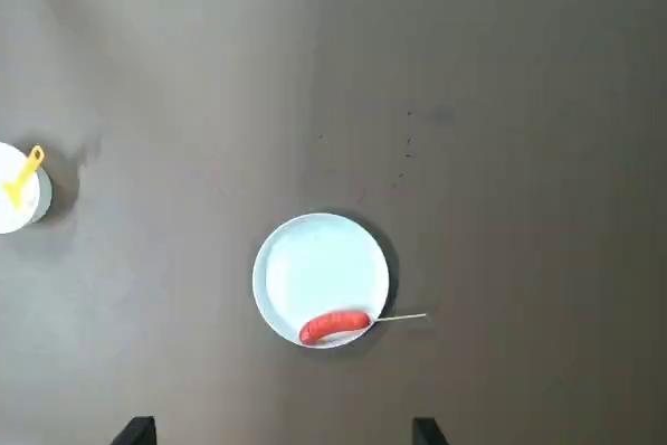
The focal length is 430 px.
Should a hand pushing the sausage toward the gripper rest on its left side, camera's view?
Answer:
no
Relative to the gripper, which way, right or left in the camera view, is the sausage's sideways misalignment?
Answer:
right
